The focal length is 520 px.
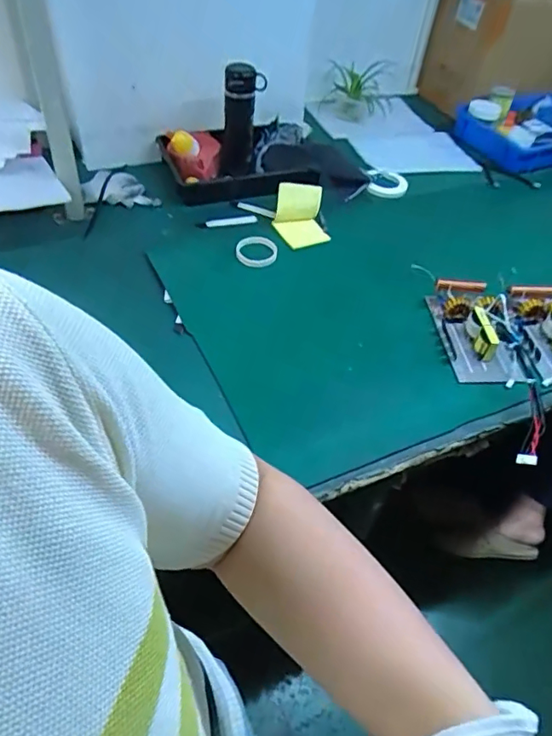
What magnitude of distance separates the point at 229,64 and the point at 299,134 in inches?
10.99

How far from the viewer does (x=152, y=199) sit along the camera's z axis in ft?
3.918

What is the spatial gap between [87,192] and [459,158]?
3.257 feet

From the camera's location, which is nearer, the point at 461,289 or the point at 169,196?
the point at 461,289

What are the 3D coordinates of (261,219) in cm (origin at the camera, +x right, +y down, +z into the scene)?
(-3.3, -34.9, 121.8)

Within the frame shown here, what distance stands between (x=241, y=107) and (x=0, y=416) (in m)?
1.216

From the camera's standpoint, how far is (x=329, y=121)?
61.62 inches

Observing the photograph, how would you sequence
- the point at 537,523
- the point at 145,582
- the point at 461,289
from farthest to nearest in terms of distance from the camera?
the point at 537,523, the point at 461,289, the point at 145,582

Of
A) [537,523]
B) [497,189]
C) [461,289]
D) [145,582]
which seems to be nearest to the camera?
[145,582]

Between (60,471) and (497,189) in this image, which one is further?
(497,189)

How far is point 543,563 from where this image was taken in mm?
1515

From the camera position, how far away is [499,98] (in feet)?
5.215

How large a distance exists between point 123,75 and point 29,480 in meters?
1.394

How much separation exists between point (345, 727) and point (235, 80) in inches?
57.03

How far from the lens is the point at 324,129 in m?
1.577

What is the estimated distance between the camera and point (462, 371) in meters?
0.941

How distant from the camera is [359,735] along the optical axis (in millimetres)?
1131

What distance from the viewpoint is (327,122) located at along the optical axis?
61.56 inches

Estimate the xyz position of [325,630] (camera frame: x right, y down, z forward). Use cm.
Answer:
(3.0, 15.8, 31.3)

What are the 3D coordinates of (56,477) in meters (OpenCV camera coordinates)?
(-0.078, 0.039, 0.184)

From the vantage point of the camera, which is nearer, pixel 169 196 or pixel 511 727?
pixel 511 727

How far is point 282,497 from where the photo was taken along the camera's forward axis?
370mm

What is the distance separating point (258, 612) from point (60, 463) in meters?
0.217
